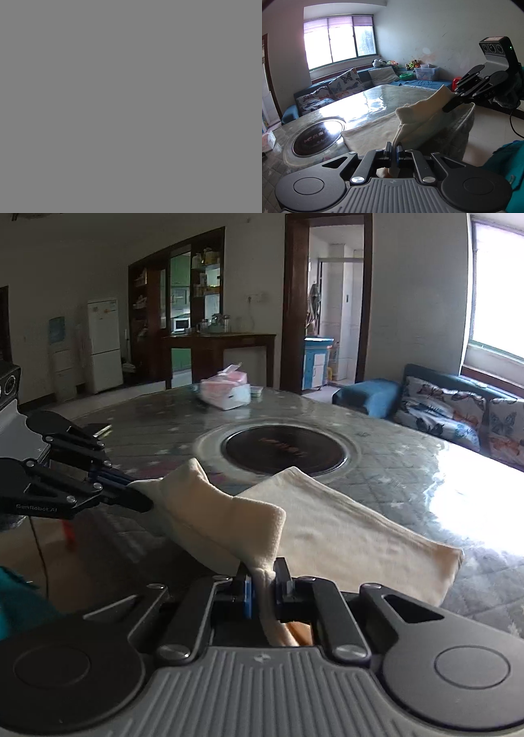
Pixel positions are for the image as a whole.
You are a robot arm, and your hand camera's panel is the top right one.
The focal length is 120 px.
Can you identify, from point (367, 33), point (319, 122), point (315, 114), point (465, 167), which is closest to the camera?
point (465, 167)

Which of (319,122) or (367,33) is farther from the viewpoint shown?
(367,33)

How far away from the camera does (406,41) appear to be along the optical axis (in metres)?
2.360

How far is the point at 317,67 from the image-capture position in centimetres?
230.9

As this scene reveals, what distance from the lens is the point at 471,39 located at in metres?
1.395

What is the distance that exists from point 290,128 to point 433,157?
2.263ft

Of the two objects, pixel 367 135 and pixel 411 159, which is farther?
pixel 367 135

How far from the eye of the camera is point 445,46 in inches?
71.04

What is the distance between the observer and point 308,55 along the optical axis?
6.737ft

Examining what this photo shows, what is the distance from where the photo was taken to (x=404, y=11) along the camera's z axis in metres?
1.966

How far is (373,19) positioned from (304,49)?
2.253m

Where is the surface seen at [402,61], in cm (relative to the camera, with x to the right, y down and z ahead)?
(22.0, -128.9, 271.6)

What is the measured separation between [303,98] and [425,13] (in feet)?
8.829

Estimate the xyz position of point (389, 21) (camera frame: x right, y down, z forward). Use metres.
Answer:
(-0.114, -2.368, 2.380)

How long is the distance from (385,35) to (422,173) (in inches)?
133.92

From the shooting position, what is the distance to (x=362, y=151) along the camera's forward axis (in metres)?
0.270

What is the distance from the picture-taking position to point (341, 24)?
7.347 ft
